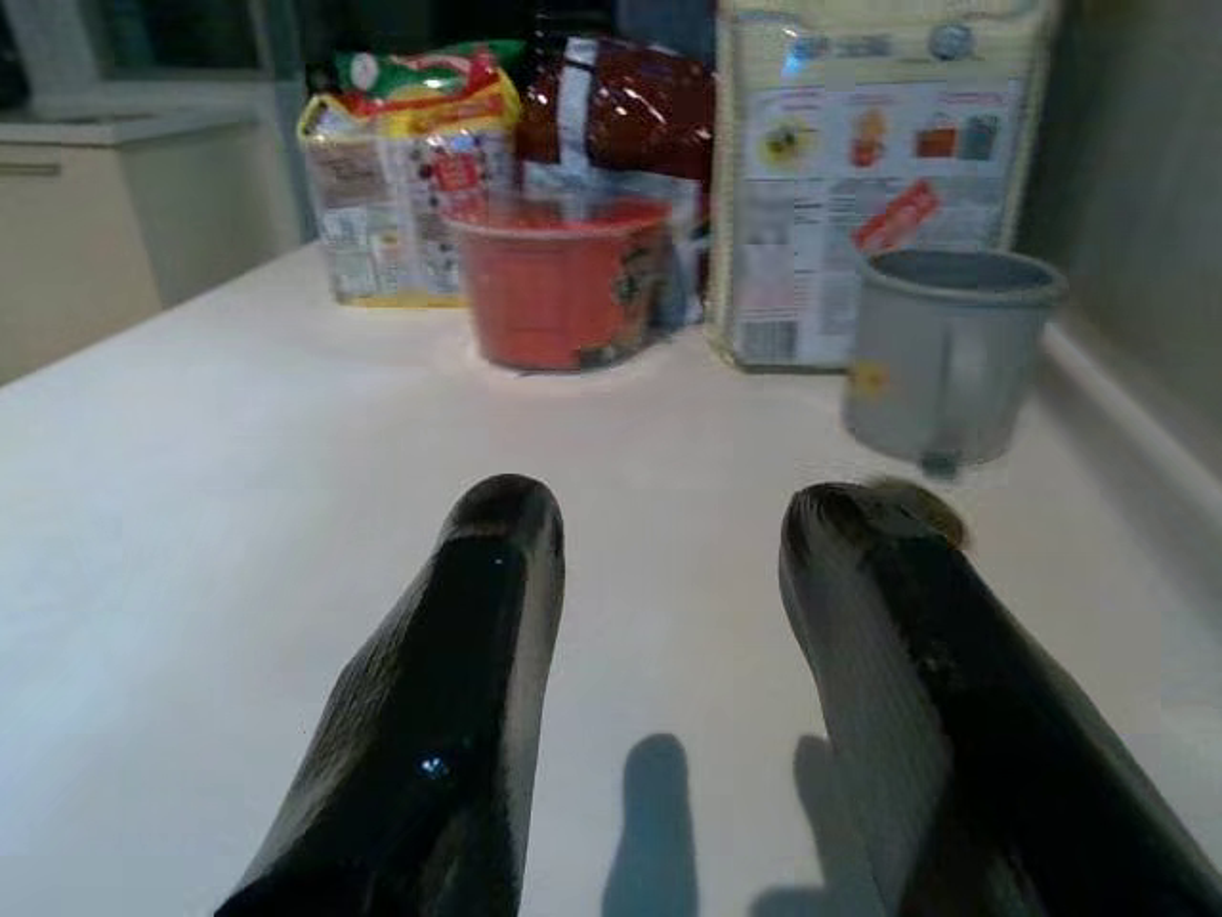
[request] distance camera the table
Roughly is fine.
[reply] ~32cm
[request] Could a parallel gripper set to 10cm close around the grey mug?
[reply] Yes
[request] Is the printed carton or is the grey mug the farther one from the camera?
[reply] The printed carton
